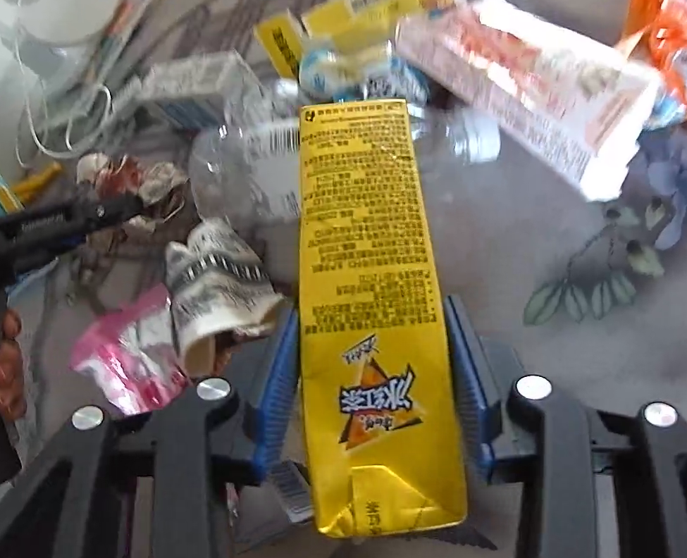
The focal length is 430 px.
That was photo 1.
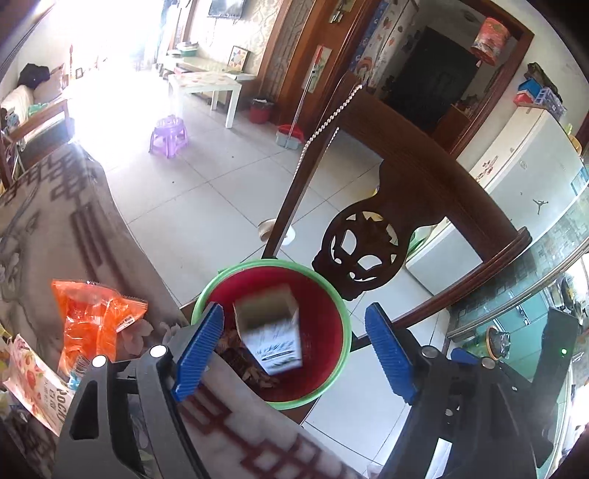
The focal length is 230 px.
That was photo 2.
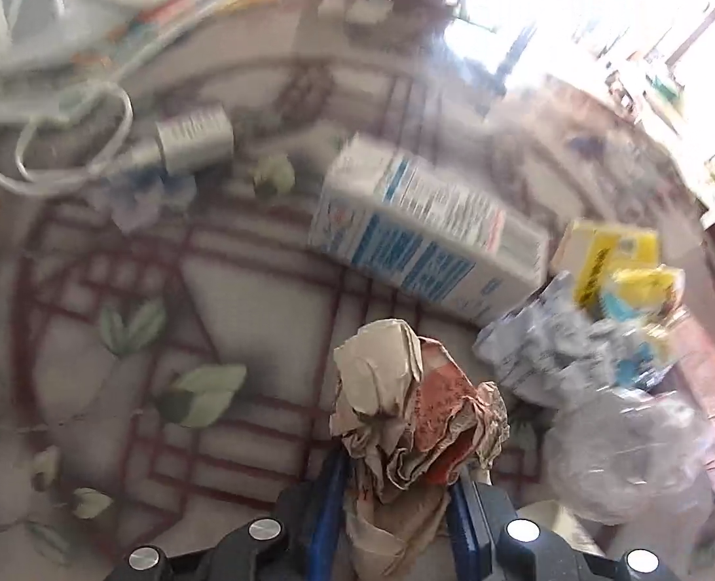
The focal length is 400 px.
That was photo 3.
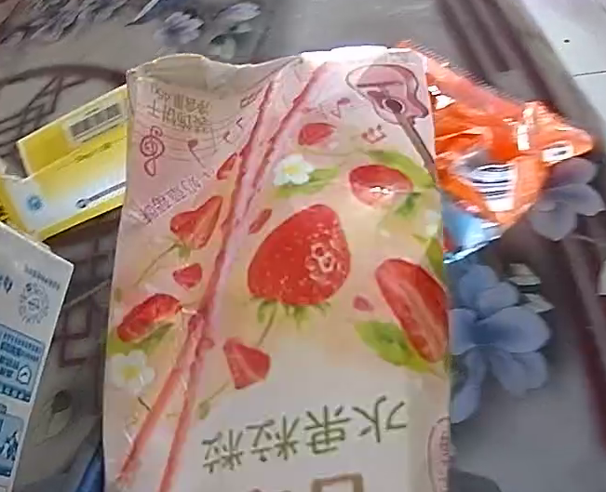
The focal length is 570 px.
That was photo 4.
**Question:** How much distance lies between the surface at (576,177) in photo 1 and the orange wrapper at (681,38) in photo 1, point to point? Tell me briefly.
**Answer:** Close to 4.0 inches.

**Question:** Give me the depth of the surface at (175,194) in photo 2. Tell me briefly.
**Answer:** Close to 47.9 inches.

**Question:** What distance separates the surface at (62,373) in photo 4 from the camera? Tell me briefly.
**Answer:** Approximately 11.3 inches.

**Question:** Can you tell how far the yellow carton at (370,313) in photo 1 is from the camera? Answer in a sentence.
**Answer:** I'd estimate 4.1 inches.

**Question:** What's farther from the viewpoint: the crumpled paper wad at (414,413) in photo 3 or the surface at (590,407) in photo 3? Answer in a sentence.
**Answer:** The surface at (590,407) in photo 3 is more distant.

